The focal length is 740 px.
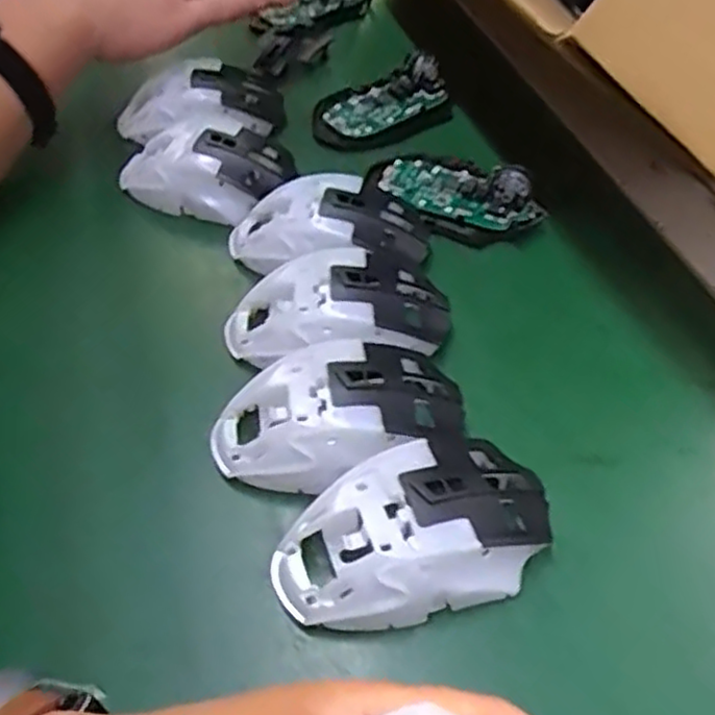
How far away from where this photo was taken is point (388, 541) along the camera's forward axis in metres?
0.284

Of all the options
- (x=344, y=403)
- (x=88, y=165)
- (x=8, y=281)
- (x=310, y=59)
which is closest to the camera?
(x=344, y=403)

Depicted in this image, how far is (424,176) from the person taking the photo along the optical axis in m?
0.469

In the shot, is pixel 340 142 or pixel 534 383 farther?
pixel 340 142

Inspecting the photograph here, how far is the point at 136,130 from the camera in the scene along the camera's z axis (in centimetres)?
49.7

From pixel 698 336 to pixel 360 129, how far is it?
256 millimetres

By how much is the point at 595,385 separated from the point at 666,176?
0.597ft

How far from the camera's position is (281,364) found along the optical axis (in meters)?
0.342

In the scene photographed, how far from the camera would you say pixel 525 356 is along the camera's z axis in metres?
0.380

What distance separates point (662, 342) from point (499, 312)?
8.5 centimetres

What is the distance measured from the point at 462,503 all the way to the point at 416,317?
4.53 inches

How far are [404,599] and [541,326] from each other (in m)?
0.176

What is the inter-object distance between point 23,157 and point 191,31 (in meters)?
0.139

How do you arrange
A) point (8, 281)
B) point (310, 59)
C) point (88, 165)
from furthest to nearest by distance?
point (310, 59)
point (88, 165)
point (8, 281)

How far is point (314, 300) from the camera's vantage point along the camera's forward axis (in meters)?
0.367

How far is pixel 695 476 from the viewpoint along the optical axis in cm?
34.0

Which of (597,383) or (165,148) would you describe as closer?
(597,383)

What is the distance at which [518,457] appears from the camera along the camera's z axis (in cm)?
33.6

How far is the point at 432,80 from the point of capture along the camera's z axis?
527 millimetres

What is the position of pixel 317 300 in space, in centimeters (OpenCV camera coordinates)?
(-2.0, -2.8, 36.7)

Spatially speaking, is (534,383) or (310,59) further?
(310,59)

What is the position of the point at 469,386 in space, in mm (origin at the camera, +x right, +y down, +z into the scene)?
(55, 14, 361)

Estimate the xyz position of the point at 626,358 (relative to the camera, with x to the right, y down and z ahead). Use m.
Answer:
(0.139, 0.000, 0.382)
